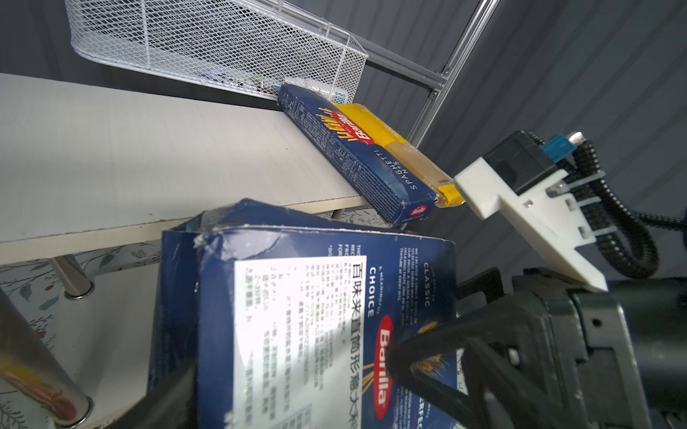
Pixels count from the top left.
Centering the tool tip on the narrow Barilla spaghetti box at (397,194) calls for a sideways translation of 5.5 centimeters right.
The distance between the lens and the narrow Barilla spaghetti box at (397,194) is 23.7 centimeters.
